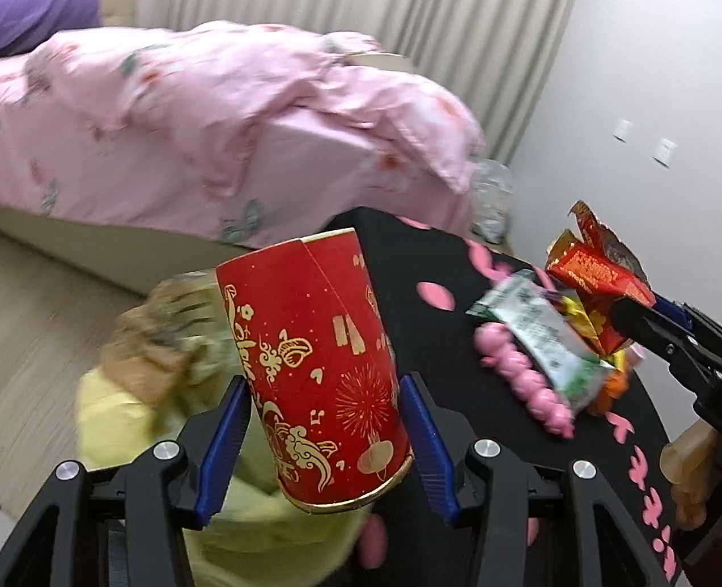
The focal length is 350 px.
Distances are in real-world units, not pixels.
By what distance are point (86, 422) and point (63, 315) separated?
82.4cm

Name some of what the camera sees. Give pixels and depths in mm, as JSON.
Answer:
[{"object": "red paper cup", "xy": [322, 369], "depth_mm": 99}, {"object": "yellow bag", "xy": [129, 426], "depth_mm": 171}]

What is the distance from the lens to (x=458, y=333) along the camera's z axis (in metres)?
0.348

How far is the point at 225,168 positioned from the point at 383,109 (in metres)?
0.279

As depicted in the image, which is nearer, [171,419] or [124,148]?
[171,419]

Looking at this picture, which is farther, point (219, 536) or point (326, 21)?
point (326, 21)

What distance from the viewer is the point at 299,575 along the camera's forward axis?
0.193m

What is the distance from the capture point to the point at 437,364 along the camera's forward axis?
0.992 ft

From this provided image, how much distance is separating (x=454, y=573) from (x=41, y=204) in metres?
1.137

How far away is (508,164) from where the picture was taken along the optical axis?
7.104 feet

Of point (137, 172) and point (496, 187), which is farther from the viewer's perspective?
point (496, 187)

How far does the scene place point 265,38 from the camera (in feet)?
1.670

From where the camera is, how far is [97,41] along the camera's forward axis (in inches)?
15.99

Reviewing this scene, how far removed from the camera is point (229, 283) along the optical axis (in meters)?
0.103

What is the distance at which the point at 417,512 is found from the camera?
198 millimetres

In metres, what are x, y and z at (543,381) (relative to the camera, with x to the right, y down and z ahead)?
(0.182, 0.085, 0.304)

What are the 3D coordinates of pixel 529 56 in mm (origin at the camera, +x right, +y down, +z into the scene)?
(1153, -1533, 1692)

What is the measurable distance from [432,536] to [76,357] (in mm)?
872
